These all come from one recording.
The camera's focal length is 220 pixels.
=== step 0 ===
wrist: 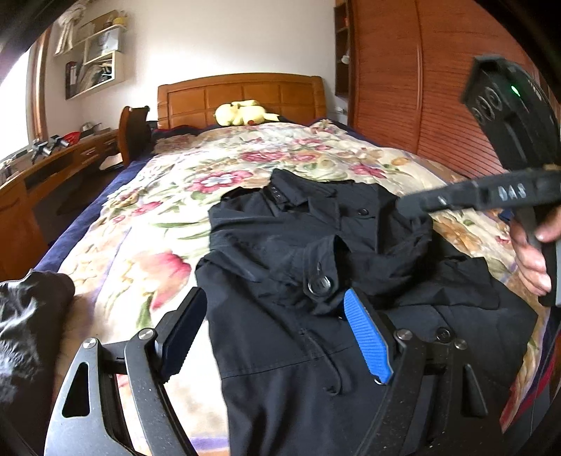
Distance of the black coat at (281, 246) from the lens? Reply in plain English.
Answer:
32.7 cm, roughly.
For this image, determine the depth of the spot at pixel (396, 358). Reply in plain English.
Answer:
Its depth is about 6.3 cm.
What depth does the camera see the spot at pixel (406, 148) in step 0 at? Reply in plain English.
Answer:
It's about 99.9 cm away.
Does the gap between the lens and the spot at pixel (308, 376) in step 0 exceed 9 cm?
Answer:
yep
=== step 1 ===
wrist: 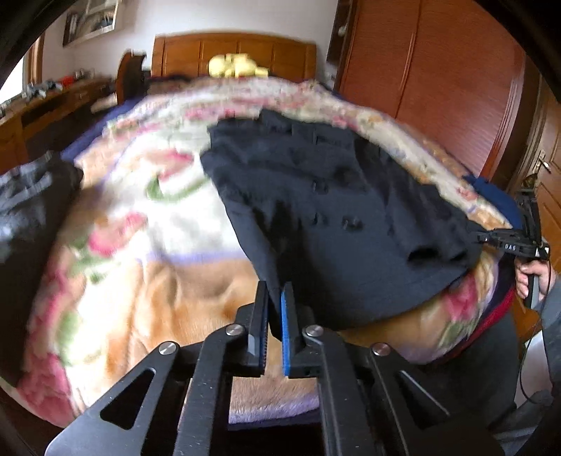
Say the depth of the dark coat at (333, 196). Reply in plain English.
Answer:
I'd estimate 28.3 cm.
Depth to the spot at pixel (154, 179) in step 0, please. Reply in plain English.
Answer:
The depth is 68.5 cm.
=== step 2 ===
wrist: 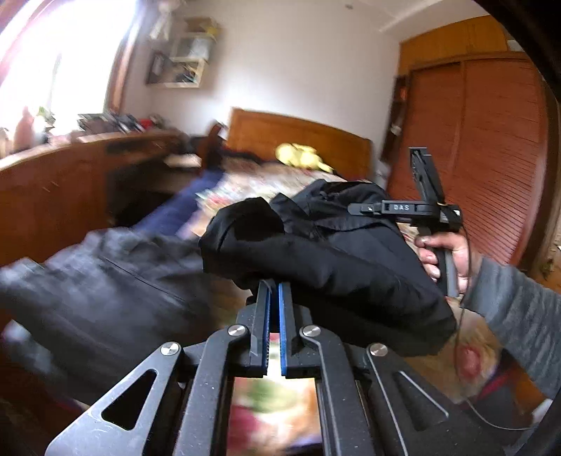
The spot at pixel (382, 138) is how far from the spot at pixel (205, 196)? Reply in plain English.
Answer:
Close to 194.1 cm.
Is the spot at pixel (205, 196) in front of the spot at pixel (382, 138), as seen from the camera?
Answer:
yep
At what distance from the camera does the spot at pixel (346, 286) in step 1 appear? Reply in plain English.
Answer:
Depth: 17.9 cm.
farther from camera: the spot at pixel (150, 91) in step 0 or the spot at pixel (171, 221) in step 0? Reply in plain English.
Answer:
The spot at pixel (150, 91) in step 0 is further.
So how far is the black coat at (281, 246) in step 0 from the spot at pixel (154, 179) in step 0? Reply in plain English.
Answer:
It's about 61.5 cm.
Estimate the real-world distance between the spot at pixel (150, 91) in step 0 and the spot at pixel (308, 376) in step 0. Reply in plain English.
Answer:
200.2 cm
